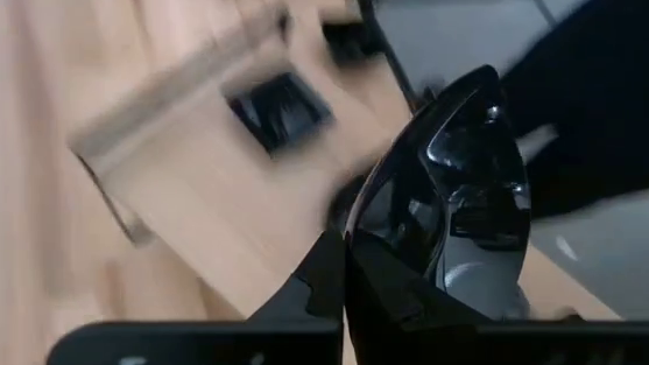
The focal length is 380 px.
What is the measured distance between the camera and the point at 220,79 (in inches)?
12.27

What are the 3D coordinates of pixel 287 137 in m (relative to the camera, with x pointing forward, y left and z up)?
(0.290, 0.029, 0.035)

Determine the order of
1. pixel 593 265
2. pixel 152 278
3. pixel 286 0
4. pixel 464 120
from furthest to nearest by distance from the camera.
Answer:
pixel 593 265
pixel 286 0
pixel 152 278
pixel 464 120

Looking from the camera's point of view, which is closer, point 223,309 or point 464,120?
point 464,120

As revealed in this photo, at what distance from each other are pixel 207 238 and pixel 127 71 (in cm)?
31.6

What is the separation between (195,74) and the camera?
0.267 metres

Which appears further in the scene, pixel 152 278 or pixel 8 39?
pixel 8 39

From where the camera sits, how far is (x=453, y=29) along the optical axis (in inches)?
73.60

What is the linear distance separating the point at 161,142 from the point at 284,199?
0.332ft

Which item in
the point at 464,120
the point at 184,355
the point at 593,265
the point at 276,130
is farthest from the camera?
the point at 593,265

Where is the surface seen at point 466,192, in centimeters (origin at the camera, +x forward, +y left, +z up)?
(11.5, -4.3, -0.3)

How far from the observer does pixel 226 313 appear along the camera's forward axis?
0.374 metres

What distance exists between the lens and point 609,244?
158.9 centimetres

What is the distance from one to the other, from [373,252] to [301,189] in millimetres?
203

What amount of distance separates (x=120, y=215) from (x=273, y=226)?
21.1 centimetres

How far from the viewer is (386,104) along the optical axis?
1.776ft

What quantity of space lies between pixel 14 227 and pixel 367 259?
0.418 m

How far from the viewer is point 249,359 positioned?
34mm

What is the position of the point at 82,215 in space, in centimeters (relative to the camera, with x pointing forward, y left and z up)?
(37.7, 25.0, -3.4)

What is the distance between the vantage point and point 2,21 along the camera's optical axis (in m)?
0.444

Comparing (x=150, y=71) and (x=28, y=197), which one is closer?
(x=28, y=197)

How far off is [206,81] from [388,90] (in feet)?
1.032

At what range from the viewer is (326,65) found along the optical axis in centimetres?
54.3
